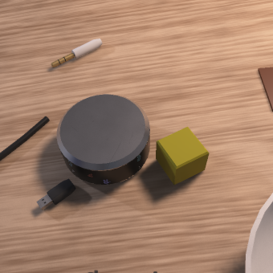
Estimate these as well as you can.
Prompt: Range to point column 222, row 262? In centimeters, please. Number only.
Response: 27.0

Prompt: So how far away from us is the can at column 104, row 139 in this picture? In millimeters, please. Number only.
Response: 296

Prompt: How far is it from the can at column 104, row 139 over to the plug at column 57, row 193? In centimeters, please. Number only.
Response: 6.4

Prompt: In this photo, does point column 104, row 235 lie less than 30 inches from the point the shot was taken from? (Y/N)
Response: Y.

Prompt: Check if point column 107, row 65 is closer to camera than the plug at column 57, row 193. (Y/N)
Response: N.

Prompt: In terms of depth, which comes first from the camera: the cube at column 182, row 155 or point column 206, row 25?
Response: cube at column 182, row 155

